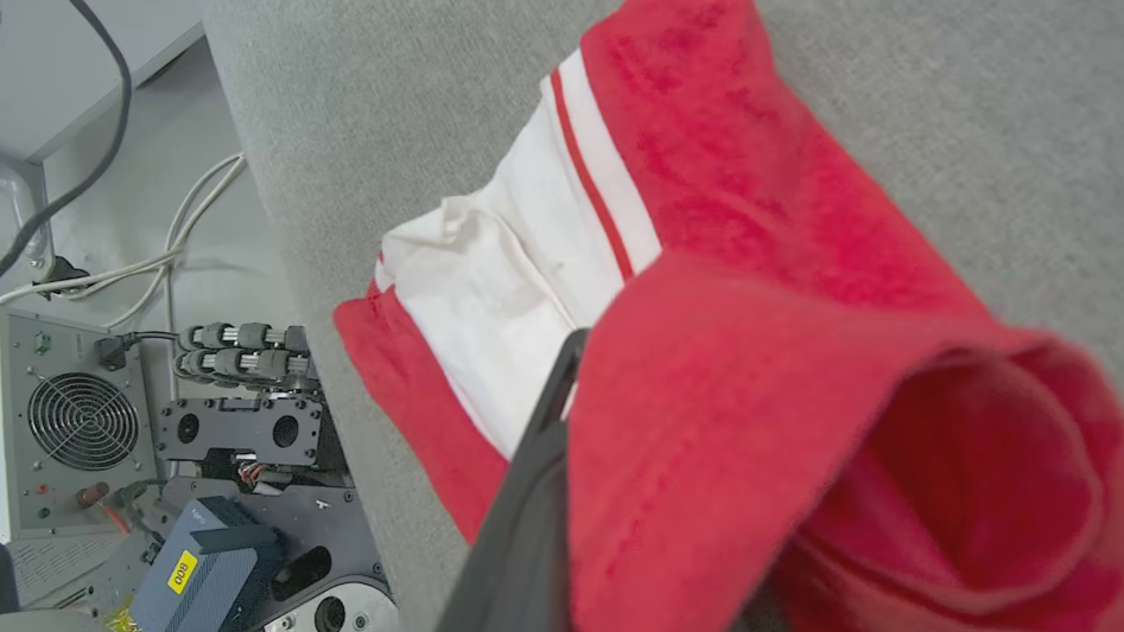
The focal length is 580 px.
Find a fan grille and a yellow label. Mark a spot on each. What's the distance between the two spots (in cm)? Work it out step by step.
Fan grille: at (82, 417), depth ≈ 59.9 cm
Yellow label: at (182, 572), depth ≈ 42.3 cm
Gap across the image ≈ 25.4 cm
Depth gap = 59.9 − 42.3 = 17.6 cm
Total distance = √(gap across the image² + depth gap²) = √(25.4² + 17.6²) = 30.9 cm
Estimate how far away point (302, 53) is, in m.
0.258
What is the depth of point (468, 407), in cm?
17.5
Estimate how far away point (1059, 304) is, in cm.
13.7
